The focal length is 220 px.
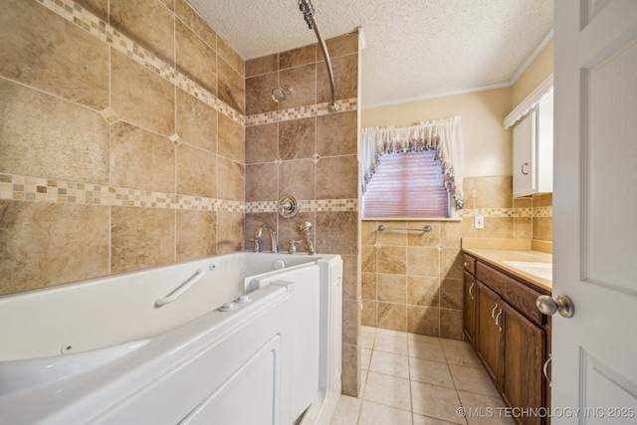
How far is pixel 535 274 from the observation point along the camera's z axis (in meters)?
1.06

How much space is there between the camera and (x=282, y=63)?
5.52 feet

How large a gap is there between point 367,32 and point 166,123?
139cm

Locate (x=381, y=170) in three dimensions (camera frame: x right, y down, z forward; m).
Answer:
(0.66, -0.44, 2.35)

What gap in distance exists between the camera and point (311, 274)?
114cm

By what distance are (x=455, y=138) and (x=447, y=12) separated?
1037 mm

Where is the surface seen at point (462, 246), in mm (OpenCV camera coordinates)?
(1317, 310, 2057)

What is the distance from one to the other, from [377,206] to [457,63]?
1347 millimetres

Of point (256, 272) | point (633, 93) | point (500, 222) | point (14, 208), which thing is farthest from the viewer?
point (500, 222)

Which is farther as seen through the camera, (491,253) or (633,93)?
(491,253)

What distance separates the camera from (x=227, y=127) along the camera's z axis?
5.28ft

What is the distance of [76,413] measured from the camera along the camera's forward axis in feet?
0.83

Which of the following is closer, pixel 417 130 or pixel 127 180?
pixel 127 180

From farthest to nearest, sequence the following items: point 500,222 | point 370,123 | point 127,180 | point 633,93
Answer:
point 370,123 > point 500,222 > point 127,180 > point 633,93

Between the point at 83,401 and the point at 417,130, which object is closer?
the point at 83,401

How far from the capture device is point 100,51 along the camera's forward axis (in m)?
0.95

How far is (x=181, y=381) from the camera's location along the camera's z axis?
15.0 inches

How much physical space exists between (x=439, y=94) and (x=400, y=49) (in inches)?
31.2

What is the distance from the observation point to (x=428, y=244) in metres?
2.15

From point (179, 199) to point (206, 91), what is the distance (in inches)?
28.8

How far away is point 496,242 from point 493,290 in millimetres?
778

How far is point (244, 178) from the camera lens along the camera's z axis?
1788 millimetres

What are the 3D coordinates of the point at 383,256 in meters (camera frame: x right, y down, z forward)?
(0.66, 0.44, 2.27)
